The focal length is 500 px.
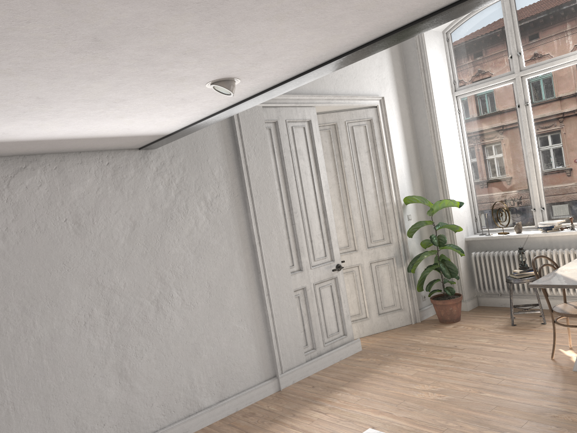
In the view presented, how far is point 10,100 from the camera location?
2228 millimetres

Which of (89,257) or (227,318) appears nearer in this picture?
(89,257)

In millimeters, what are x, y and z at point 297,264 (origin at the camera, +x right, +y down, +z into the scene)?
(92, 458, 5280)

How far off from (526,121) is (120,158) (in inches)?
189

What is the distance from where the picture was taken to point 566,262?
566 centimetres

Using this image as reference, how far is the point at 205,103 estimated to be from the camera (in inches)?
116

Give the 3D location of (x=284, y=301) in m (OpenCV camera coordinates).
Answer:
(-0.04, 0.82, 5.07)

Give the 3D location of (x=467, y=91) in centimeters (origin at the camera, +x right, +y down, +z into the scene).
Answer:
(238, -172, 662)

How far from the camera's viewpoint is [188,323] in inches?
172

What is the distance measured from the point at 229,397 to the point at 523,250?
367 cm

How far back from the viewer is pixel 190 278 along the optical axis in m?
4.41

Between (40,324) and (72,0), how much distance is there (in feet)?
9.36

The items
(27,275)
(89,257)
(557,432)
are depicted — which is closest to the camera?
(557,432)

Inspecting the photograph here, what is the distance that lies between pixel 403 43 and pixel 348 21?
5.18m

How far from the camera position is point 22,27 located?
1.51m

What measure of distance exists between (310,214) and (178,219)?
5.31 feet

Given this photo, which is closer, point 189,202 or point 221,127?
point 189,202

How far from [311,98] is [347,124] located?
843mm

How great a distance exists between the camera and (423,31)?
2.20 m

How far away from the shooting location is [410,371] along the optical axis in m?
4.83

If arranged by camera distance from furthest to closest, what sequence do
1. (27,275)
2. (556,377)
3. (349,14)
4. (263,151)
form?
(263,151) > (556,377) > (27,275) > (349,14)

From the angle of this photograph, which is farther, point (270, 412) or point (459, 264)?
point (459, 264)

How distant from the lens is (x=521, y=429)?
3.43 m
